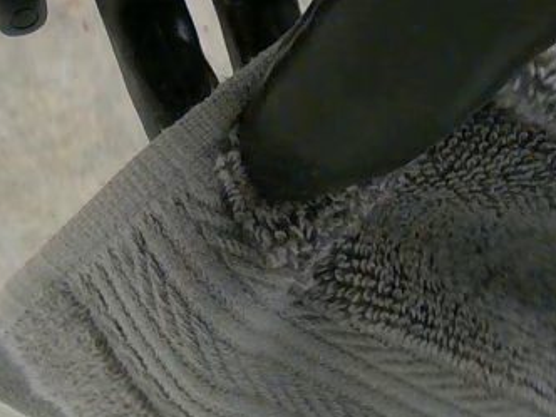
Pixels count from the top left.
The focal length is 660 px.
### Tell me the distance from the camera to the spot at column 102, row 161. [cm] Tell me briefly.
Roughly 68.2 cm.

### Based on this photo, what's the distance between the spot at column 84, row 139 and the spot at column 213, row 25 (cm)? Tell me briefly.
Best guess: 17.9 cm.

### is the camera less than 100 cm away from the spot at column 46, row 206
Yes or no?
yes

